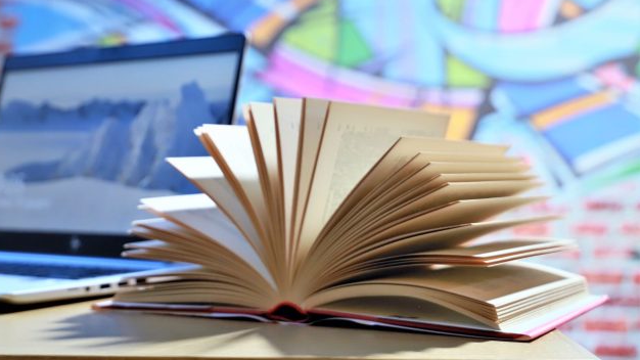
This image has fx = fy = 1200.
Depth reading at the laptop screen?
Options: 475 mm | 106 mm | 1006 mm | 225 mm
1006 mm

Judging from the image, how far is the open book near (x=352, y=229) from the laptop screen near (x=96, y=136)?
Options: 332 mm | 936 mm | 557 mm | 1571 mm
332 mm

